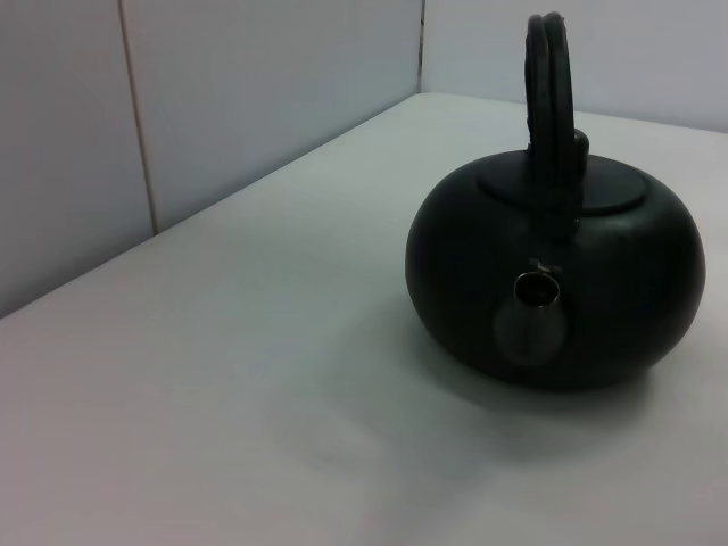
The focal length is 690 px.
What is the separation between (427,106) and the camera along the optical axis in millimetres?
714

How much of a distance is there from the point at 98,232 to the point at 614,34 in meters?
0.50

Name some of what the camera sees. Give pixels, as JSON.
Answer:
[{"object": "big round matte black teapot", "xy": [556, 283]}]

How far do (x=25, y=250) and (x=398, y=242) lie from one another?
0.717 feet

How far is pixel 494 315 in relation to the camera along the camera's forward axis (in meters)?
0.28

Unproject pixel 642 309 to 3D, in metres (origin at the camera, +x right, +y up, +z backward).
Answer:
(0.114, -0.014, -0.279)

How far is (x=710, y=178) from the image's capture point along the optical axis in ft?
1.78

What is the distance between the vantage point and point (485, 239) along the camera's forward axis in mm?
289

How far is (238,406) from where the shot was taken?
31.0 cm

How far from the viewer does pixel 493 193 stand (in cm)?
29.9

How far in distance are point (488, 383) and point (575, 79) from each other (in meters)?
0.46

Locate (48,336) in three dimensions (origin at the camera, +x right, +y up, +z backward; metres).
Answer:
(-0.157, -0.031, -0.358)

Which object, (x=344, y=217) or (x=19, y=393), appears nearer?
(x=19, y=393)

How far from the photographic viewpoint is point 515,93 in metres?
0.72

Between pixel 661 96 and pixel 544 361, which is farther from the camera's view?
pixel 661 96

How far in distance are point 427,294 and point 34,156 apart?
222 mm

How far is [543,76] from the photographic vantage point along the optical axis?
0.902 feet

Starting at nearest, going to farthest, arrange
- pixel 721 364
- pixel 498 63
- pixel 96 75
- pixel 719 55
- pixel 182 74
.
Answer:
1. pixel 721 364
2. pixel 96 75
3. pixel 182 74
4. pixel 719 55
5. pixel 498 63
